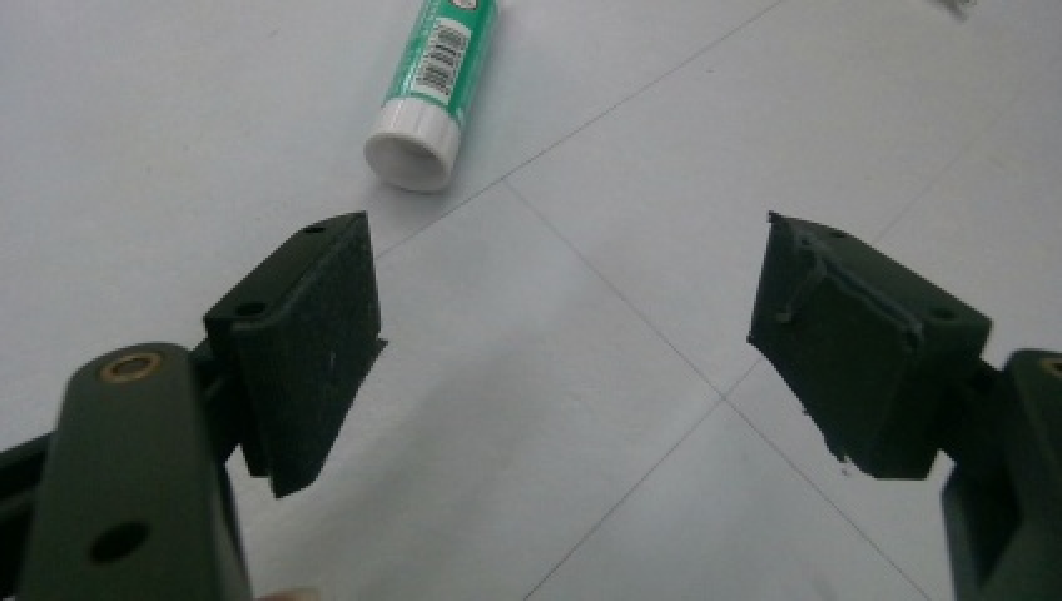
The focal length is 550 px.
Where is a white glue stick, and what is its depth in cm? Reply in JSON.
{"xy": [414, 141], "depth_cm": 14.7}
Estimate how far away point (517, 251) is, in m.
0.159
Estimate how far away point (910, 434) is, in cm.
7.6
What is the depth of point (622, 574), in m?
0.123
